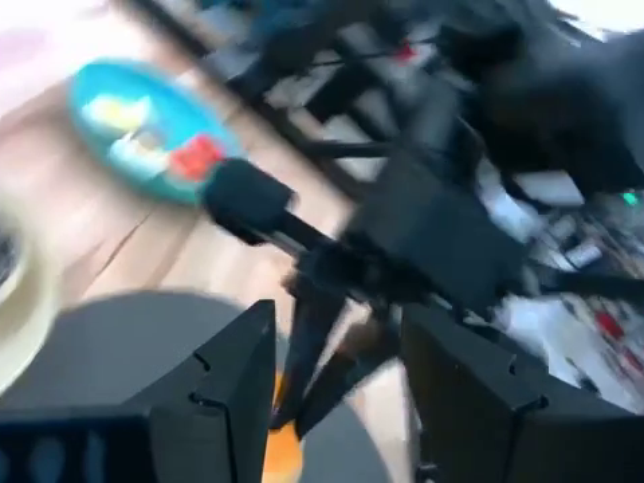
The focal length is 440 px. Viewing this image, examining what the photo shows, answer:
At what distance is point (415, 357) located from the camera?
93mm

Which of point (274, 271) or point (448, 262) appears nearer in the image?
point (448, 262)

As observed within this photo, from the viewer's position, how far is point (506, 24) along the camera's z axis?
8.56 inches

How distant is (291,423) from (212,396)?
16.7cm

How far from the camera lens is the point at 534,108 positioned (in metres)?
0.178

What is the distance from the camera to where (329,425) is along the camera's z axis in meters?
0.402

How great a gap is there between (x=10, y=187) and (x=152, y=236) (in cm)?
11.3

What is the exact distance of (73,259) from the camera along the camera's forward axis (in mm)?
312

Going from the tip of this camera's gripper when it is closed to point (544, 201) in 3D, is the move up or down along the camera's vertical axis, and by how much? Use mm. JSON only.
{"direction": "up", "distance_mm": 37}

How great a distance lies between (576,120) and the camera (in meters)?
0.167

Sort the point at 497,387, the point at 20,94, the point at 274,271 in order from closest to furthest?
the point at 497,387 < the point at 20,94 < the point at 274,271

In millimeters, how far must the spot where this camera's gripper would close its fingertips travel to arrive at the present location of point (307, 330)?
99

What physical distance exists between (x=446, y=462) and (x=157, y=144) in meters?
0.415

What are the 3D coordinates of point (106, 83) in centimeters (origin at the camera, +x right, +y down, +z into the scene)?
(-22.4, -16.4, 44.2)

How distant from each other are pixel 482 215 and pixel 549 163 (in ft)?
0.122

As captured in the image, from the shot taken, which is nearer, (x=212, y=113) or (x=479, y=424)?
(x=479, y=424)

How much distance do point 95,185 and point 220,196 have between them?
0.753ft

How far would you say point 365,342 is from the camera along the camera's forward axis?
0.685ft

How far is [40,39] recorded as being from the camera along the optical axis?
0.422 metres

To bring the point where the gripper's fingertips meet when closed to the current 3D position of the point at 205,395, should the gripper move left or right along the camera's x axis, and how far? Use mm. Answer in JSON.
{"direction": "left", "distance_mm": 22}

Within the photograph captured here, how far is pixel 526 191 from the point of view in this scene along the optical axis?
194 mm

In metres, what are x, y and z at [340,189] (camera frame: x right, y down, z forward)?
(0.031, -0.090, 0.764)

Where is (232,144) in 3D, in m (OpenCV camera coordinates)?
(-0.114, -0.124, 0.550)

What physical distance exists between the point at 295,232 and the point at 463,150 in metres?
0.087

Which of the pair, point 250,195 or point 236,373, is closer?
point 236,373

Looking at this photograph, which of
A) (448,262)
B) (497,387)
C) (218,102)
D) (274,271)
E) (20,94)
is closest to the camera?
(497,387)

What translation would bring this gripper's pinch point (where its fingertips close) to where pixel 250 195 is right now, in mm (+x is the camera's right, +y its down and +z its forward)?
(-40, -42, 93)
